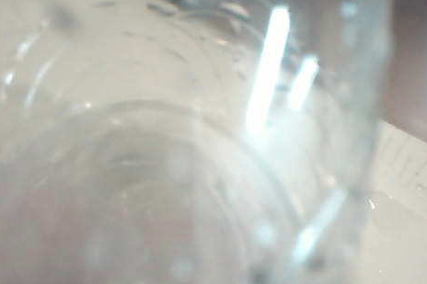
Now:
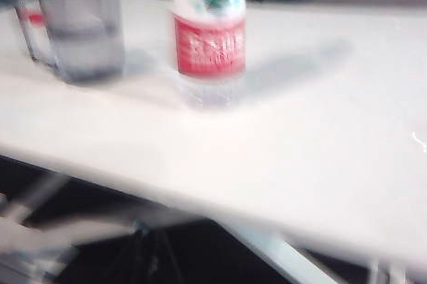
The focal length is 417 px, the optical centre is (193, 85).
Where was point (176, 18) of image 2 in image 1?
out of view
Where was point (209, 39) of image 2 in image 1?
out of view
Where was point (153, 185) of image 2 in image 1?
out of view
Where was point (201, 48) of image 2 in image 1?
out of view
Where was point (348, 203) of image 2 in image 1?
out of view
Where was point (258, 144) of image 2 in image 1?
out of view
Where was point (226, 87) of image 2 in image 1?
out of view
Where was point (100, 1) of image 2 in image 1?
out of view
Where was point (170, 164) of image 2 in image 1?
out of view
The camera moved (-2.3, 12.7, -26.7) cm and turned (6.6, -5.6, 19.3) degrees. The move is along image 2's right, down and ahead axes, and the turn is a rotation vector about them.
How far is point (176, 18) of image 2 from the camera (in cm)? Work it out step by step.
Match in image 1: out of view, so can't triangulate
Estimated depth ≈ 33.1 cm
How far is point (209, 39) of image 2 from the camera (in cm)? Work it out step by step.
Match in image 1: out of view, so can't triangulate
Estimated depth ≈ 32.4 cm
